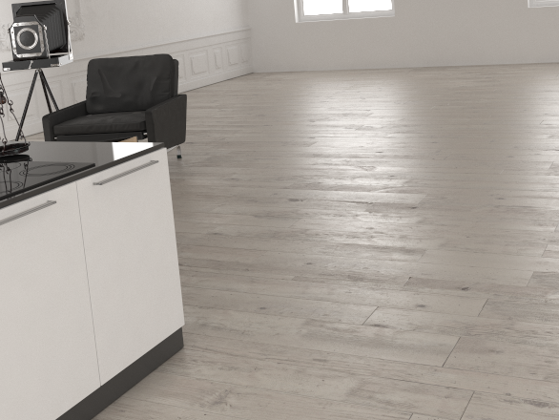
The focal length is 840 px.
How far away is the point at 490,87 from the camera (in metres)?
10.4

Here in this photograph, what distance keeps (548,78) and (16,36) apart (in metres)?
6.74

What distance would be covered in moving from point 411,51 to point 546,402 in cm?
1083

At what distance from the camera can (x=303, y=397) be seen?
3.16 m

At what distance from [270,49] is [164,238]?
1126 centimetres

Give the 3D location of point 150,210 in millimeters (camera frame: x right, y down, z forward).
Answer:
(-514, 1, 3359)

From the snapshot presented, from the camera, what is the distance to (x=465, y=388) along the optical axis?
3140 millimetres

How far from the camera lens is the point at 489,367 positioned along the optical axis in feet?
10.7

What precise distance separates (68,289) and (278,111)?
7.20 m

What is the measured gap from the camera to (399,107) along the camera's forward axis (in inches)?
374

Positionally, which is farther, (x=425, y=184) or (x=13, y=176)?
(x=425, y=184)

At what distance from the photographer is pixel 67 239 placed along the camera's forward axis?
2.92 metres

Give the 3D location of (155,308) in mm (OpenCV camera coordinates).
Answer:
(-499, 391, 3428)

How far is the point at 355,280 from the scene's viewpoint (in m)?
4.28

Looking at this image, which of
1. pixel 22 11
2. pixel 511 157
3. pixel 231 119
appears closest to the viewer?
pixel 511 157

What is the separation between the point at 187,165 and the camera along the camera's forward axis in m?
7.32

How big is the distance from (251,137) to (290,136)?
0.41 metres

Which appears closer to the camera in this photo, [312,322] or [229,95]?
[312,322]

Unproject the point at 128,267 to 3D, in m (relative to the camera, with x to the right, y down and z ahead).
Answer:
(-0.58, 0.22, 3.25)

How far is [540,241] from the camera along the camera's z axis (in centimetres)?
464

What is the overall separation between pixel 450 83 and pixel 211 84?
4.05 m

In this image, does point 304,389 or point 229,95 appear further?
point 229,95

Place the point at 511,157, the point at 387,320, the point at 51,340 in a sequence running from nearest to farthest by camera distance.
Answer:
the point at 51,340, the point at 387,320, the point at 511,157
